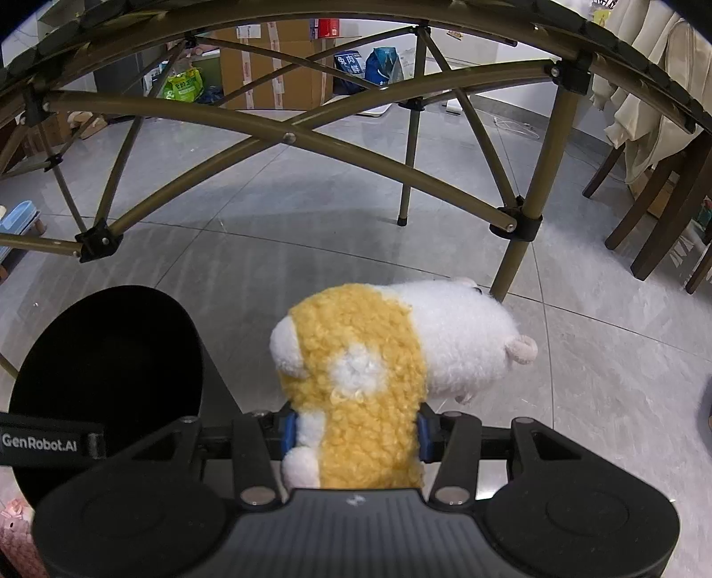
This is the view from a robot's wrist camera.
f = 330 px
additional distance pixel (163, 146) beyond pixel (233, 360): 60 centimeters
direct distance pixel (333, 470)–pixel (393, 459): 2 centimeters
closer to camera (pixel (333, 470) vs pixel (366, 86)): Pixel (333, 470)
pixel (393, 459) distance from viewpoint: 10 centimeters
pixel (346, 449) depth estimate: 10 centimeters
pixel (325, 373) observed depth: 10 centimeters
